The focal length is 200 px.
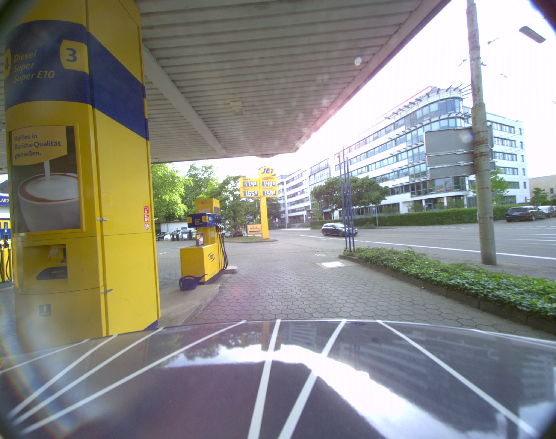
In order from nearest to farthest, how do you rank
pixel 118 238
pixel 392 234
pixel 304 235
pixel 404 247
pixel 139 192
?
pixel 118 238 → pixel 139 192 → pixel 404 247 → pixel 392 234 → pixel 304 235

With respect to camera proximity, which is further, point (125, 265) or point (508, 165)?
point (508, 165)

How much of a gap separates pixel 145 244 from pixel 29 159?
49.6 inches

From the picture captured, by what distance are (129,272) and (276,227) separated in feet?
205

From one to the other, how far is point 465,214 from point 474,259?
2180cm

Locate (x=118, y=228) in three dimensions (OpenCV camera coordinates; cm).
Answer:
(-183, 8, 222)

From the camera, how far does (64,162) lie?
1.79m

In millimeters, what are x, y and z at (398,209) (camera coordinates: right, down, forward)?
(22148, -2254, 36077)

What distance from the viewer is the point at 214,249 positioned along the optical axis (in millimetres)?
5528

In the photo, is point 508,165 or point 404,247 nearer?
point 404,247

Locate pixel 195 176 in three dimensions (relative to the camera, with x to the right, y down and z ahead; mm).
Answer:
(-24347, -13102, 57098)

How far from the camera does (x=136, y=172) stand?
8.43 ft

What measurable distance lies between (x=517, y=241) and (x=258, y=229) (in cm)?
2016

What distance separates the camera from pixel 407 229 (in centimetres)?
2364

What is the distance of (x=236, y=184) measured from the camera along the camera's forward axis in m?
29.1

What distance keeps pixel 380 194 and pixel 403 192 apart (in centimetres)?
1008

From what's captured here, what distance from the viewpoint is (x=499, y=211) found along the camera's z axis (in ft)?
80.5

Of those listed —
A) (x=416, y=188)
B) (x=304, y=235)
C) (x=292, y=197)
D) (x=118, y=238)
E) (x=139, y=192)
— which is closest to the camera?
(x=118, y=238)

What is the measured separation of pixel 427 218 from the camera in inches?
1009

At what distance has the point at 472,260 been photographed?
7.61 metres

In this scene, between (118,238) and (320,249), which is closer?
(118,238)

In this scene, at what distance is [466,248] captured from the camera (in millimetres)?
9715

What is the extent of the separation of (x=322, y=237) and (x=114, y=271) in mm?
20142
